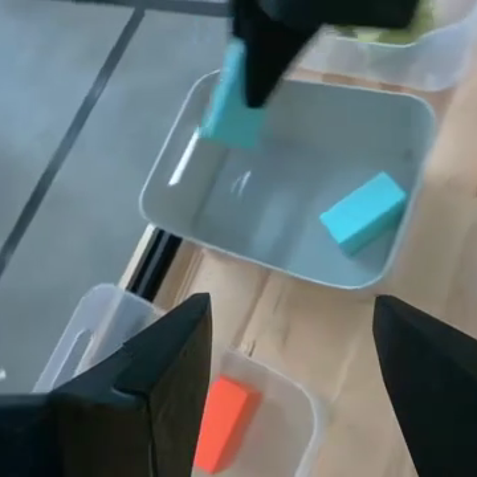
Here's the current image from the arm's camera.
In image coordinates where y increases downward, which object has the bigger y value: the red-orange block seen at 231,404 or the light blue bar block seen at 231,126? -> the red-orange block
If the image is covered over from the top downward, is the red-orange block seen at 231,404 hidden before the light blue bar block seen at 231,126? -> no
